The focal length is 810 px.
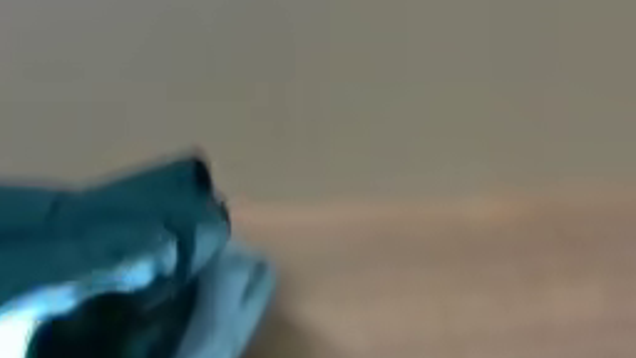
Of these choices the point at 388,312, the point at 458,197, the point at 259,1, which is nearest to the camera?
the point at 388,312

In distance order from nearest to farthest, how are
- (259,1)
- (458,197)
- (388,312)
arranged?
(388,312) < (259,1) < (458,197)

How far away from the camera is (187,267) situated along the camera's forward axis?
1.421ft

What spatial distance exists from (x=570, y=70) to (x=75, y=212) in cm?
36.3

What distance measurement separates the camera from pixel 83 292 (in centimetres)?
35.4

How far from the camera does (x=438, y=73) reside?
0.613 m

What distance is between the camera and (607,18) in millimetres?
584

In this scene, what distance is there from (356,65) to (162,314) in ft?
0.936

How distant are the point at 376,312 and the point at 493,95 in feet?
0.654

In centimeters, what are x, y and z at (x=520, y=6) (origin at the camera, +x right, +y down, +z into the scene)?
(14.9, -12.8, 58.3)

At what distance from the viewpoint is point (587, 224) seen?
0.601 metres

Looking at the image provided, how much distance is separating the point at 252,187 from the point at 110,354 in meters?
0.333

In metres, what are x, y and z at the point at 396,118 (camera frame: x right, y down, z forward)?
(0.063, -0.047, 0.632)

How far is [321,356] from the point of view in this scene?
19.72 inches

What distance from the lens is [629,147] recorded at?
0.635 m

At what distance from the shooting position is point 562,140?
24.95 inches

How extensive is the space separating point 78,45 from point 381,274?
10.52 inches

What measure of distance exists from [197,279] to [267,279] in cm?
6.2

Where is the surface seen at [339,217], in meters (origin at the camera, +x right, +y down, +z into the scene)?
(0.019, 0.031, 0.650)

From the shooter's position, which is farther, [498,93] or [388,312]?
[498,93]

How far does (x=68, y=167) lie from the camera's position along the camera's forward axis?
2.184 ft

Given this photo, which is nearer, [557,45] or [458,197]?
[557,45]
